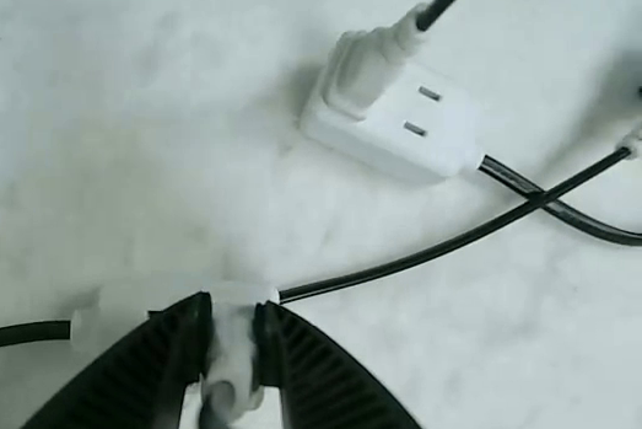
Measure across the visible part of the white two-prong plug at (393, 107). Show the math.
Actual size ≈ 5.0 cm
Edges: (311, 137), (455, 85)
Apparent size = √((455 − 311)² + (137 − 85)²) = 153 px
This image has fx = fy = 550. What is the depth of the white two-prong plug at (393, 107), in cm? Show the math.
Distance from the camera = focal length × actual size ÷ apparent size = 550 × 5.0 ÷ 153 = 18.0 cm
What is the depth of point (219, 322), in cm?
13.2
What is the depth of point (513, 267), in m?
0.186
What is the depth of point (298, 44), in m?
0.193
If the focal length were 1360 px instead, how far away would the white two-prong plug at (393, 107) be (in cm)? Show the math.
Distance from the camera = focal length × actual size ÷ apparent size = 1360 × 5.0 ÷ 153 = 44.4 cm
